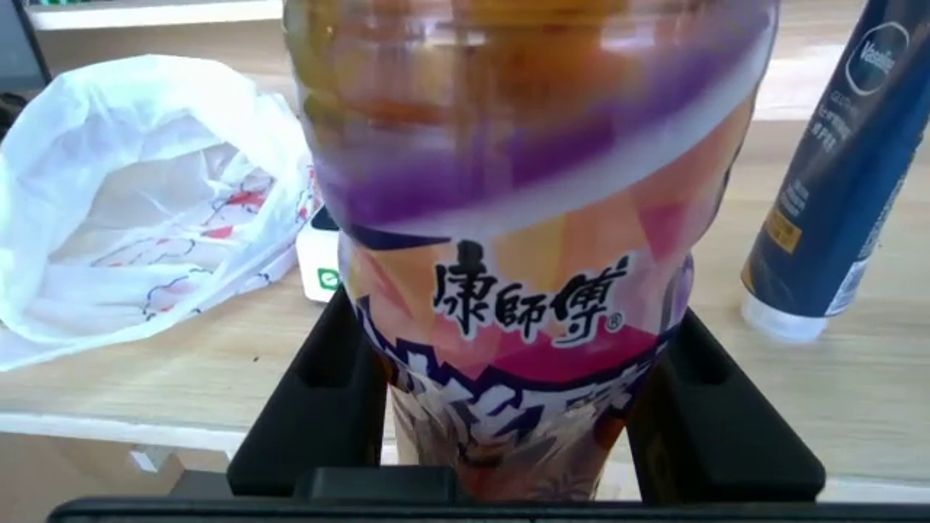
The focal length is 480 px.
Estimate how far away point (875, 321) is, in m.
0.313
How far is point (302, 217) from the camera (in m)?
0.419
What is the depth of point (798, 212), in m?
0.258
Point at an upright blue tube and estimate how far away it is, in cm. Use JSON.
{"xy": [843, 175], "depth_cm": 23.2}
